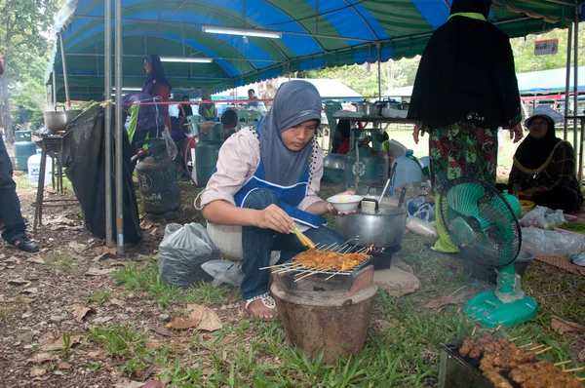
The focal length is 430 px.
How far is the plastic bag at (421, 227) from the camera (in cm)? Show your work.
Opposite edges: (405, 224), (437, 231)
Real size ≈ 36.4 cm
Size in the image = √((437 - 405)² + (231 - 224)²) = 33 px
Distance = focal length · real size / size in the image = 430 · 36.4 / 33 = 474.3 cm
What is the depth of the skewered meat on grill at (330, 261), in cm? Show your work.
Opposite edges: (292, 258), (362, 262)
Real size ≈ 35.5 cm
Size in the image = √((362 - 292)² + (262 - 258)²) = 70 px
Distance = focal length · real size / size in the image = 430 · 35.5 / 70 = 218.1 cm
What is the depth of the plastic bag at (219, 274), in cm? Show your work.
Opposite edges: (201, 267), (241, 268)
Real size ≈ 30.2 cm
Size in the image = √((241 - 201)² + (268 - 267)²) = 40 px
Distance = focal length · real size / size in the image = 430 · 30.2 / 40 = 324.6 cm
